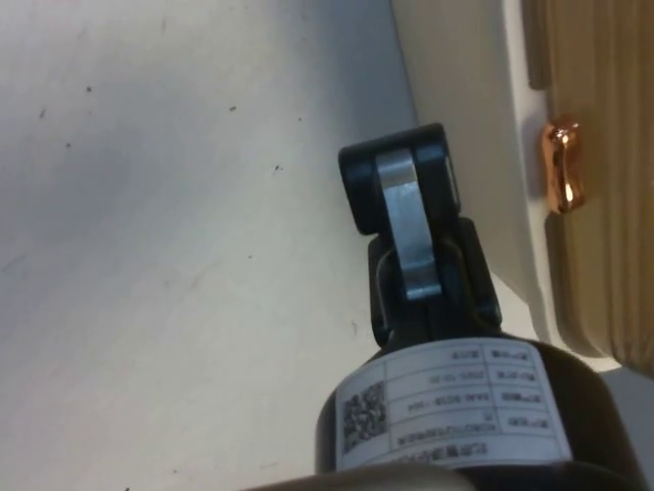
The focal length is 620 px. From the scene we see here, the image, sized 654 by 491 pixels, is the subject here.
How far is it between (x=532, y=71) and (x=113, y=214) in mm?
227

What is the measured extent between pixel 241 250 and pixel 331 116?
99 millimetres

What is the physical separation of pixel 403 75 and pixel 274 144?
0.09m

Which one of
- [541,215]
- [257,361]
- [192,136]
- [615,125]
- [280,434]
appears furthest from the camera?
[280,434]

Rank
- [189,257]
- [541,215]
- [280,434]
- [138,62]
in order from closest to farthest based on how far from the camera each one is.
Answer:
[541,215] → [138,62] → [189,257] → [280,434]

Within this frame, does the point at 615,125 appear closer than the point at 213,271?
Yes

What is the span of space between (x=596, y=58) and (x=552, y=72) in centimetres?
2.0

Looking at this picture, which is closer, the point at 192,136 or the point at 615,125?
the point at 615,125

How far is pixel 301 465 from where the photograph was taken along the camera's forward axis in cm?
50.5

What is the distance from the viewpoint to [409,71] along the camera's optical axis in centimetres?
37.8

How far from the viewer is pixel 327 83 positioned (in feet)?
1.19

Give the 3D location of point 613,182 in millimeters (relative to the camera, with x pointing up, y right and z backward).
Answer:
(30, 117, -258)

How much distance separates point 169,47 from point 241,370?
220 mm

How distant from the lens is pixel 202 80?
332mm

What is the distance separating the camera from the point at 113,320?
37.5cm

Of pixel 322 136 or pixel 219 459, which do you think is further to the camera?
pixel 219 459

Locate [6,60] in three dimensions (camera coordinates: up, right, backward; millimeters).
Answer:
(91, -150, -291)

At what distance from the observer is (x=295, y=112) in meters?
0.36

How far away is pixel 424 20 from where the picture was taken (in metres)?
0.32

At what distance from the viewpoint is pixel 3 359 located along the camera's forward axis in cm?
35.7

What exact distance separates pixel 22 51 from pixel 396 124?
212 mm

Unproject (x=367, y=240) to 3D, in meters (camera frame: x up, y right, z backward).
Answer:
(0.011, 0.027, -0.428)

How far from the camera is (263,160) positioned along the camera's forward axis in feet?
1.21
